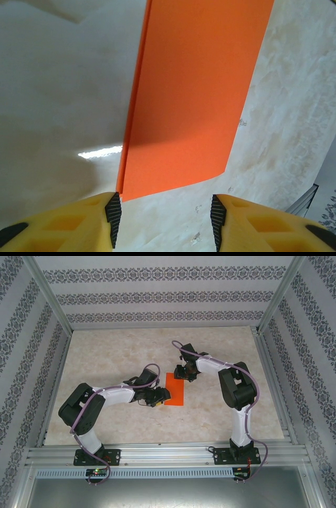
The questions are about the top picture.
How big is the sideways gap from the hand to the paper at (194, 94), and which way? Report lengths in mm.
Right by 16 mm.
vertical distance from gripper axis to the paper at (194, 94) (end-effector frame)? Report lengths in mm.
Up by 37 mm.
Project the fingertip-to-paper at (194, 94) vector onto the approach axis: how long is it? Report lengths in mm.
About 47 mm.
